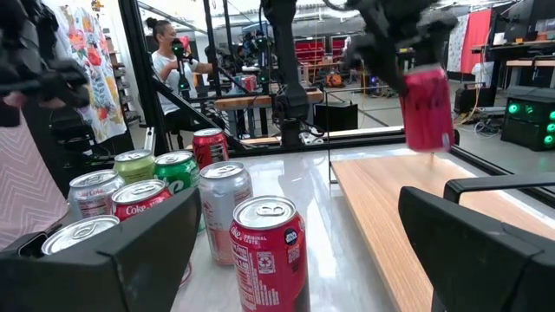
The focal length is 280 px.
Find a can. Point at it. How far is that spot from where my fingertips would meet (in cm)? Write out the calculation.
Where the fingertips would meet: pixel (303, 203), depth ≈ 10.9 cm
Can: pixel (427, 108), depth ≈ 40.4 cm
Ahead = object depth − fingertip depth = 40.4 − 10.9 = 29.5 cm
Right of the fingertips ≈ 20.7 cm
Down from the fingertips ≈ -8.7 cm
Straight-line distance = √(ahead² + right² + down²) = √(29.5² + 20.7² + (-8.7)²) = 37.1 cm
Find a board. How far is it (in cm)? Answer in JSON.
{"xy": [391, 208], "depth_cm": 36.8}
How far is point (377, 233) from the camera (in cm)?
31.9
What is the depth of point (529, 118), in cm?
274.6
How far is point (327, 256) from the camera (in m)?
0.357
